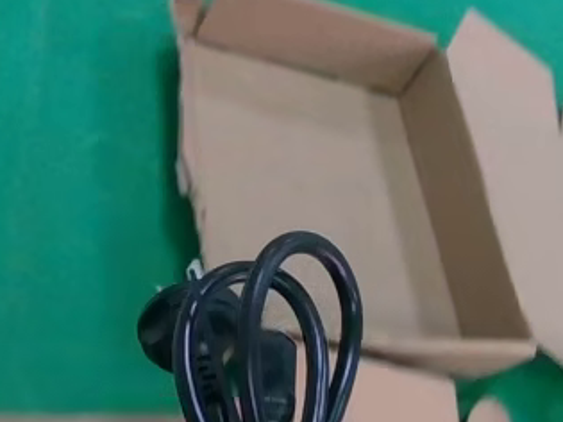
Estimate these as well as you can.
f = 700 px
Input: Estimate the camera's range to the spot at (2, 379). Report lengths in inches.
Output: About 12.5 in from the camera.
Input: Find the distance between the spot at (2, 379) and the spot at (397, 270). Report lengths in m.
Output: The distance is about 0.264 m.
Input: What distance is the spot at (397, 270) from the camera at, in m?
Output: Roughly 0.473 m.
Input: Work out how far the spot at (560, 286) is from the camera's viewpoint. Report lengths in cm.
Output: It's 48.6 cm away.
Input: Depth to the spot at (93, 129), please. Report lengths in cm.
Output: 42.2 cm or so.
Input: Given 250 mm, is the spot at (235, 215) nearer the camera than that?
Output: no
